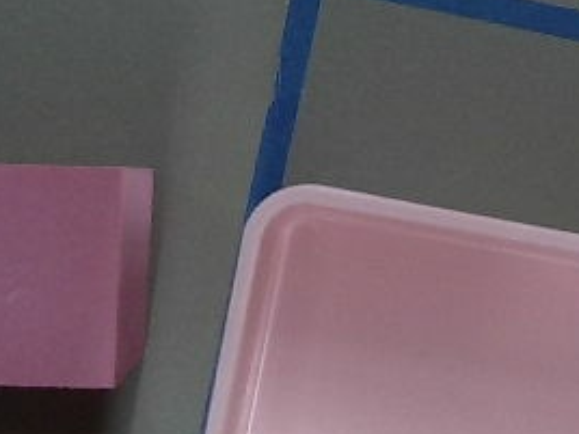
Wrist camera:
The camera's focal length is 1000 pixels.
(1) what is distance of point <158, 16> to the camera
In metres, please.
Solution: ~0.329 metres
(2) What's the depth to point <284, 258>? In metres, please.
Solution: ~0.333 metres
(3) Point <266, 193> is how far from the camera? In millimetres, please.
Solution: ~334 millimetres
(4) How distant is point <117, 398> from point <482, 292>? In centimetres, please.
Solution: ~12.7 centimetres
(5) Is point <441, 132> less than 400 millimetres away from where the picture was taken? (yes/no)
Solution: yes
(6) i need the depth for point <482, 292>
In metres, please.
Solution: ~0.335 metres
